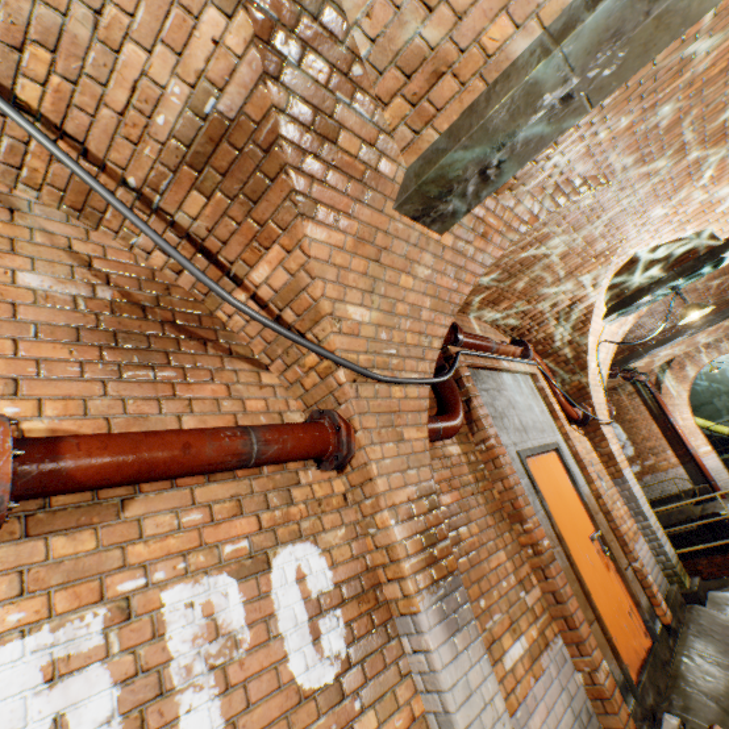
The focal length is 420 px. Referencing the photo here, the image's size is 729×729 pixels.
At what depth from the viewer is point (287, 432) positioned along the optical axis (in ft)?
7.43

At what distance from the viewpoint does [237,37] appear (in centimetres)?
164

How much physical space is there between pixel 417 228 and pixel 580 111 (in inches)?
42.2

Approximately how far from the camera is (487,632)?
9.43 ft

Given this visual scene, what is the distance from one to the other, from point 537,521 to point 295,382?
2631 mm

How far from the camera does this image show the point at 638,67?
217 centimetres

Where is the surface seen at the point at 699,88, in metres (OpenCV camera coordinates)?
(2.47, -2.03, 3.10)

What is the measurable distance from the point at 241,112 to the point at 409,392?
189 cm

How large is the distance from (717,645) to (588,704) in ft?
8.71

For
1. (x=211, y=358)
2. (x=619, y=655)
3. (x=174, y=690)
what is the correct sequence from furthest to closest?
1. (x=619, y=655)
2. (x=211, y=358)
3. (x=174, y=690)

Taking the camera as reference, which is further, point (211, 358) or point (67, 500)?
point (211, 358)

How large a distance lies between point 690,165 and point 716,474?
12717 millimetres

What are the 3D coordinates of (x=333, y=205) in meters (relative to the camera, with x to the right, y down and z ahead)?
(-0.16, -0.84, 2.21)

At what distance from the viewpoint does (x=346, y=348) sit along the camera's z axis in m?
2.47

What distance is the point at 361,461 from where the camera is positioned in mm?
2513

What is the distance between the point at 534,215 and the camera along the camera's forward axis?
142 inches

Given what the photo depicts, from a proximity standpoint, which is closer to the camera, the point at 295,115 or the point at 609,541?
the point at 295,115

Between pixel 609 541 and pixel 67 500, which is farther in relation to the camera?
pixel 609 541

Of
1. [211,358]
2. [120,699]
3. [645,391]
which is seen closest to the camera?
[120,699]

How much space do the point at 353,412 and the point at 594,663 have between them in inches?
113

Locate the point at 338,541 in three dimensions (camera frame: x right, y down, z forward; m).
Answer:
(-0.15, 1.00, 2.39)

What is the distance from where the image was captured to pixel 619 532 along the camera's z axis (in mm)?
5130

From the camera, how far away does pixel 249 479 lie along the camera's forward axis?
219 cm
